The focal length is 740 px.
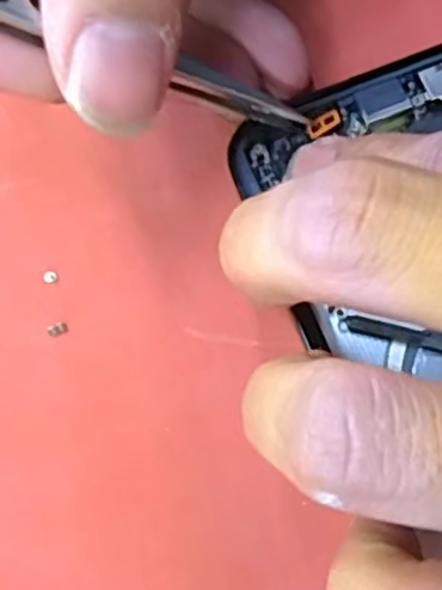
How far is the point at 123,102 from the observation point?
0.127 m

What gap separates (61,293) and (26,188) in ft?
0.084

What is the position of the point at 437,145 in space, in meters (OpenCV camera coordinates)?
(0.037, -0.025, 0.123)

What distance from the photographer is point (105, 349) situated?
0.153m

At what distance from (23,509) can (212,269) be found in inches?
2.34

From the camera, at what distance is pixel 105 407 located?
0.484ft

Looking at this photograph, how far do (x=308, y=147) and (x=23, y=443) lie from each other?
0.082 m

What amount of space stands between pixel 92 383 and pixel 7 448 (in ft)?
0.066

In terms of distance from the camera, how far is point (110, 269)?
0.522 feet

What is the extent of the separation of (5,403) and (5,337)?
1.4 centimetres

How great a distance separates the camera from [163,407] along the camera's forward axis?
145 mm

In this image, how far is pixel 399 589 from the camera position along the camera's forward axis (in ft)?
0.289

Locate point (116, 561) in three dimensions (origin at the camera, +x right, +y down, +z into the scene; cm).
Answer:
(-1.9, 5.0, 13.5)

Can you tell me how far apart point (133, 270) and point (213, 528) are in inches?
2.21

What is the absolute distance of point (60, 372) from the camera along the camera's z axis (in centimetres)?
15.2

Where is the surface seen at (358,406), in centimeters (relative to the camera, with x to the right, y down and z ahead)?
(1.6, 1.3, 8.2)

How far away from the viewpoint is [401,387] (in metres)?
0.084

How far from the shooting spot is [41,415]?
0.149 metres
